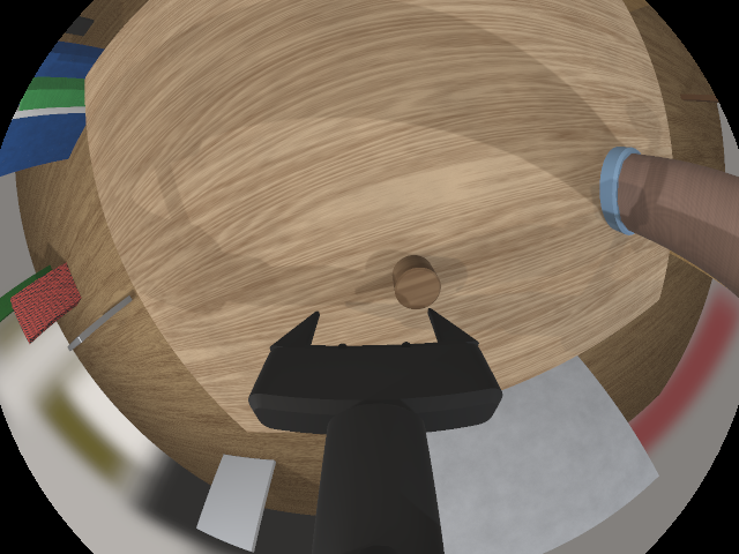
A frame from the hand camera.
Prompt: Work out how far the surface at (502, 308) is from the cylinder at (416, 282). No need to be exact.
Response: 102 mm.

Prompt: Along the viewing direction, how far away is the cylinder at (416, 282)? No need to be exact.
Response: 157 mm.

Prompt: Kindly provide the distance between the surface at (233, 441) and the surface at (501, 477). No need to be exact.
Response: 2125 mm.

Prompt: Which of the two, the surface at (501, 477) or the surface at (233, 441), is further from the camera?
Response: The surface at (233, 441).

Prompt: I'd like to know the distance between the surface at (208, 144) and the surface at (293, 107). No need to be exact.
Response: 75 mm.

